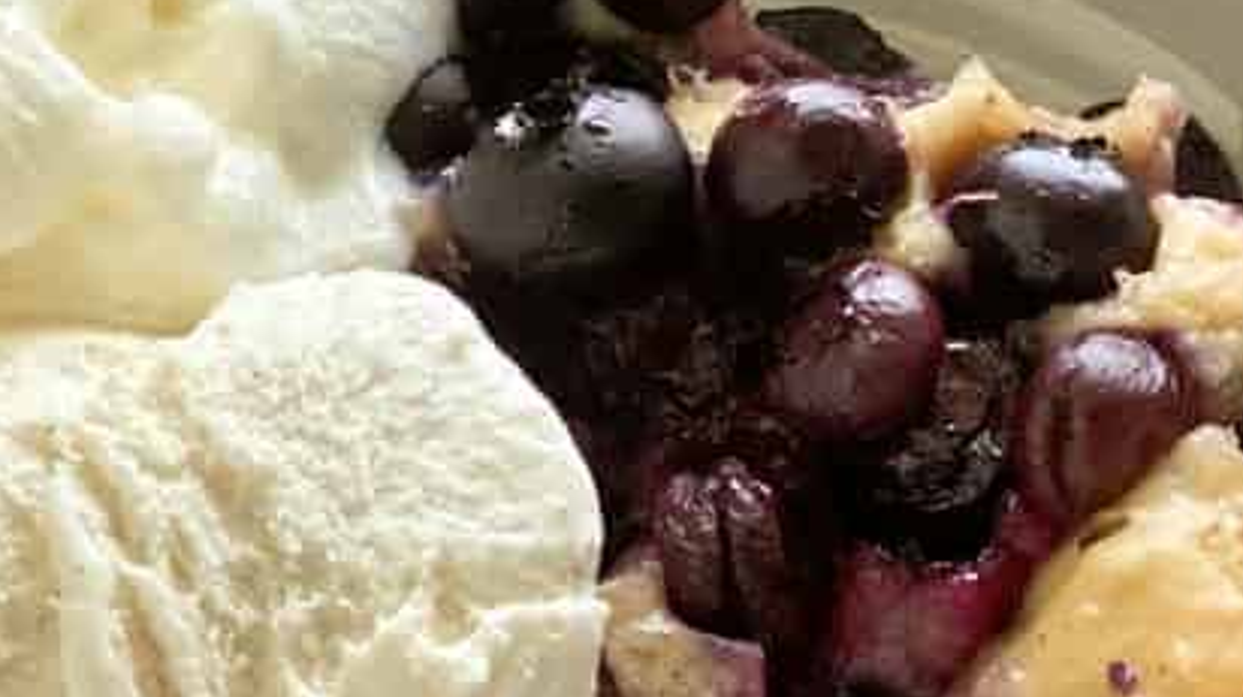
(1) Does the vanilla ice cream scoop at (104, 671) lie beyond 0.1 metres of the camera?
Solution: Yes
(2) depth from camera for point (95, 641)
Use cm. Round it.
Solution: Approx. 31 centimetres
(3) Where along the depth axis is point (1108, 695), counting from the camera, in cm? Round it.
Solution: Approx. 33 centimetres
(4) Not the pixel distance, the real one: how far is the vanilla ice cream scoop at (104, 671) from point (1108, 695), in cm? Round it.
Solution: Approx. 6 centimetres
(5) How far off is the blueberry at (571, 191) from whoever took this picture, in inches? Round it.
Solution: Approx. 13 inches
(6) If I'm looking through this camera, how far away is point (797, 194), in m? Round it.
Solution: Approx. 0.34 metres
